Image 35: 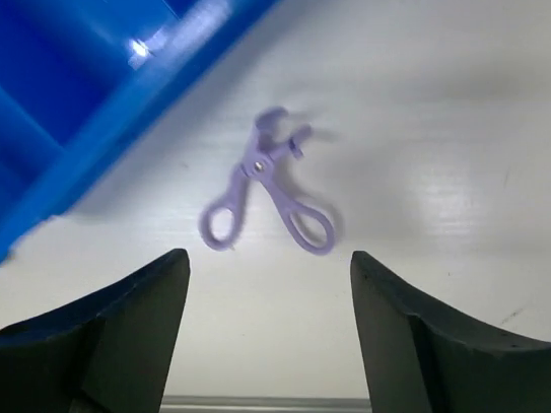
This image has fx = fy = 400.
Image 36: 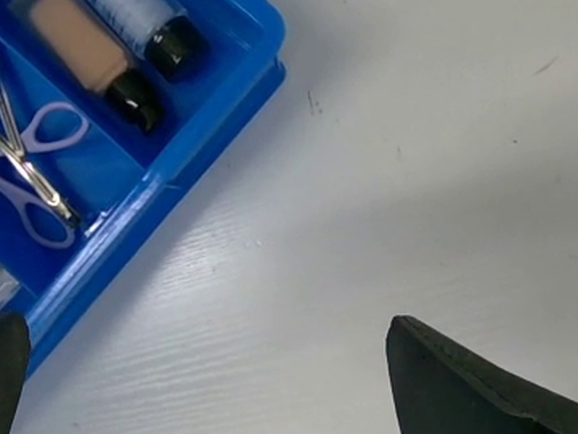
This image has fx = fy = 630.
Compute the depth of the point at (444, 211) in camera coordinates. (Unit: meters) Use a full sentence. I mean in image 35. From where the picture was taken, the point at (444, 211) is about 0.232 m away.
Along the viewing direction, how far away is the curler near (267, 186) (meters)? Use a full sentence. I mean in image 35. The camera's distance to the curler near (267, 186) comes out to 0.234 m.
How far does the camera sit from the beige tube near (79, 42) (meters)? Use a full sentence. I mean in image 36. From the look of it, the beige tube near (79, 42) is 0.321 m from the camera.
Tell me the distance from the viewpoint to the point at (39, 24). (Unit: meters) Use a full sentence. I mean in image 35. The camera depth at the point at (39, 24) is 0.217 m.
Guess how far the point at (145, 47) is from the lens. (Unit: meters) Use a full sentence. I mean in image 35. The point at (145, 47) has a depth from the camera of 0.214 m.
